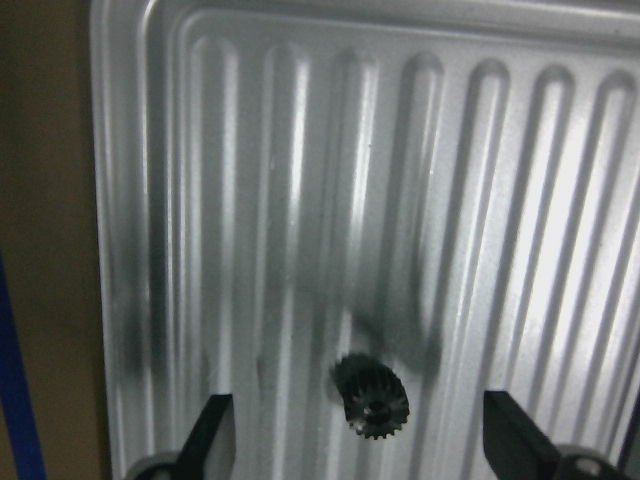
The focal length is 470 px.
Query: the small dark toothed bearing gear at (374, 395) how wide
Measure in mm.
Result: The real-world width of the small dark toothed bearing gear at (374, 395) is close to 21 mm.
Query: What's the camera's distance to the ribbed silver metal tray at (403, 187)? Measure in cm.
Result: The ribbed silver metal tray at (403, 187) appears at a camera distance of 14.6 cm.
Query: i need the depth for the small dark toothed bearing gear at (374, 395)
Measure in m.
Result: The distance between the lens and the small dark toothed bearing gear at (374, 395) is 0.153 m.
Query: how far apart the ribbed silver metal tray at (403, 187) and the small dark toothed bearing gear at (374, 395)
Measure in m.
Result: The real-world distance between the ribbed silver metal tray at (403, 187) and the small dark toothed bearing gear at (374, 395) is approximately 0.069 m.
